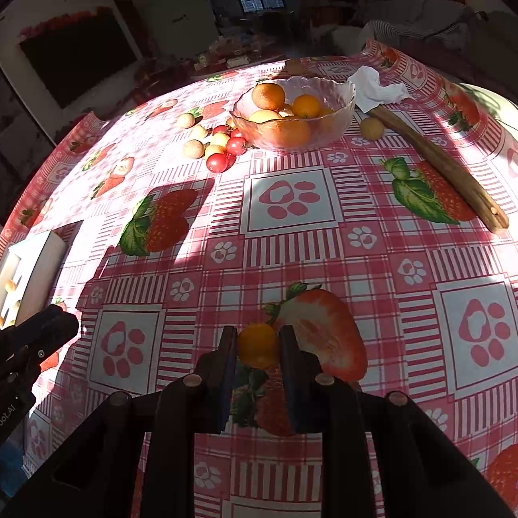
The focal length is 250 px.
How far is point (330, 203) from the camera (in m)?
0.173
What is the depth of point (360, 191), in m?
0.171
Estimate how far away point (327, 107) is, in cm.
21.9
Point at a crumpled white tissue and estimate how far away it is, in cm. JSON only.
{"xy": [376, 90], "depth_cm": 20.8}
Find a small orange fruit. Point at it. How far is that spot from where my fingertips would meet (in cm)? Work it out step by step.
Where the fingertips would meet: pixel (258, 339), depth ≈ 12.9 cm
Small orange fruit: pixel (259, 346), depth ≈ 11.7 cm
Forward = object depth − fingertip depth = 11.7 − 12.9 = -1.2 cm
Right of the fingertips ≈ 0.0 cm
Down from the fingertips ≈ 0.0 cm
Total distance = √(forward² + right² + down²) = √((-1.2)² + 0.0² + 0.0²) = 1.2 cm
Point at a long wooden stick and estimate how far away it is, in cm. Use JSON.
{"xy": [442, 167], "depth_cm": 15.6}
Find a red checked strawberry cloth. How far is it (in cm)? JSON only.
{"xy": [382, 259], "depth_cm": 14.1}
